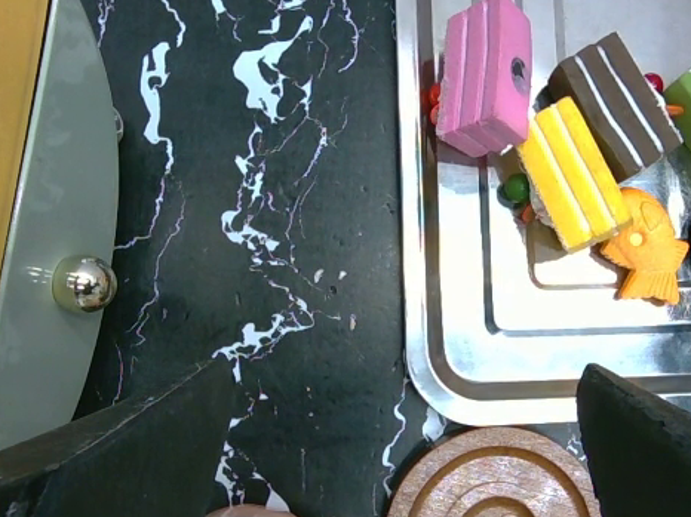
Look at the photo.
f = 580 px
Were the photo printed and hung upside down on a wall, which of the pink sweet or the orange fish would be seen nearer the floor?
the pink sweet
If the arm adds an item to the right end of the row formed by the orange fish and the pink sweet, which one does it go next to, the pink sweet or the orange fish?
the orange fish
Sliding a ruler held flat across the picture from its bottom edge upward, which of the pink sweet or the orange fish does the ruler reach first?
the orange fish
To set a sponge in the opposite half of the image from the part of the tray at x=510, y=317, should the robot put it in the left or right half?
left
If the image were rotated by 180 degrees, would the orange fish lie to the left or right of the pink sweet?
left
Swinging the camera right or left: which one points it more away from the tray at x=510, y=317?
left
